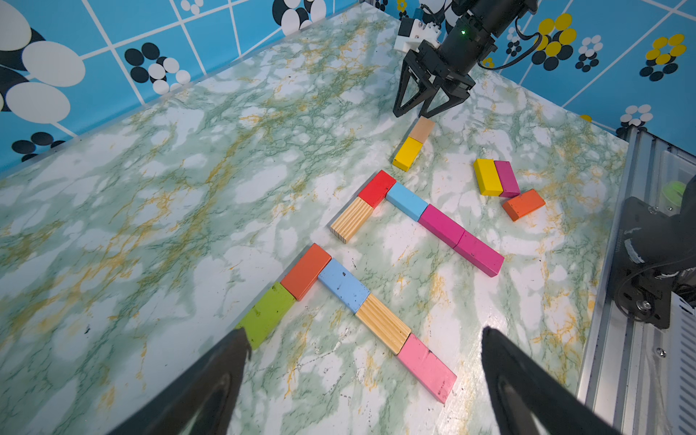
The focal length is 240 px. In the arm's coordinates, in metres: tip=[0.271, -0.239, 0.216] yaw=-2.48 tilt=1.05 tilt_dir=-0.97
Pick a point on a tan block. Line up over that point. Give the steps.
Tan block: at (423, 129)
Going straight down, the gripper lands at: (339, 361)
Offset right in the picture ≈ 0.134 m
Offset up in the picture ≈ 0.330 m
Picture right, in the arm's axes = (cos(yaw), sin(yaw)) = (cos(-2.48), sin(-2.48)) = (-0.789, -0.614)
Picture up, in the arm's axes = (-sin(yaw), cos(yaw)) = (0.614, -0.789)
Move = offset right × picture right + offset up × picture up = 0.134 × (-0.789, -0.614) + 0.330 × (0.614, -0.789) = (0.097, -0.343) m
Goal = tip + move = (0.271, -0.239) + (0.097, -0.343) = (0.368, -0.582) m
Distance to move = √(0.097² + (-0.343)²) = 0.356 m
Lined up before the move (within 0.02 m)? 0.356 ≥ 0.02, so no
